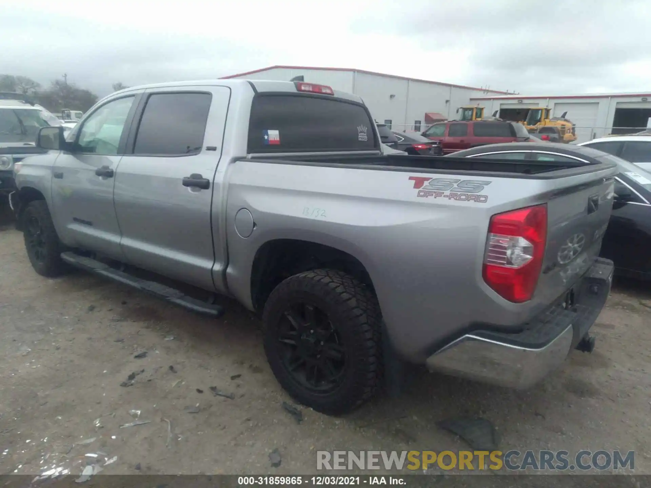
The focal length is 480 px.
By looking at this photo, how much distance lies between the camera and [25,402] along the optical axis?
3.02 meters

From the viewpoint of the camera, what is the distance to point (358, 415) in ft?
9.55

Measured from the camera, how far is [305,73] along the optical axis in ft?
99.1

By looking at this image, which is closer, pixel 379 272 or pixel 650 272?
pixel 379 272

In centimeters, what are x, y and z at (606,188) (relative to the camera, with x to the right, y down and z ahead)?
(172, -34, 293)

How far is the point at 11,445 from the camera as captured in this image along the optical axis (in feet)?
8.66

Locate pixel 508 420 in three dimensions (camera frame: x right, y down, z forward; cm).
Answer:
(111, 107, 291)

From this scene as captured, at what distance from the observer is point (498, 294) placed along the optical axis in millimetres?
2109

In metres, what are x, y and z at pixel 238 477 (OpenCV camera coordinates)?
(-0.45, 1.19, 2.44)

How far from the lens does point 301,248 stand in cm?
294

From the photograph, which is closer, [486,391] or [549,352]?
[549,352]

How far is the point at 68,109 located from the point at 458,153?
28187 mm

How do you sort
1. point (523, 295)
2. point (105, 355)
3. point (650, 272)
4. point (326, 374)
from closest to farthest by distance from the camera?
point (523, 295) < point (326, 374) < point (105, 355) < point (650, 272)

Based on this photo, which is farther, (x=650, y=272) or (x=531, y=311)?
(x=650, y=272)

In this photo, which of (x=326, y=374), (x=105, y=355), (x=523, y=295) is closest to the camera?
(x=523, y=295)

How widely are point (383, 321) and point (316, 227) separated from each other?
24.3 inches

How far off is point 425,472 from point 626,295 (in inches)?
138

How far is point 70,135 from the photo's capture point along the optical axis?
4.48 m

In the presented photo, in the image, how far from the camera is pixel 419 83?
3631 cm

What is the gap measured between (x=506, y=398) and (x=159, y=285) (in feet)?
8.80

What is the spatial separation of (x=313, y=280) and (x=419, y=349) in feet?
2.26

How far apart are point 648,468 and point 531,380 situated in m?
1.01

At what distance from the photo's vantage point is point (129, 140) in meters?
3.82
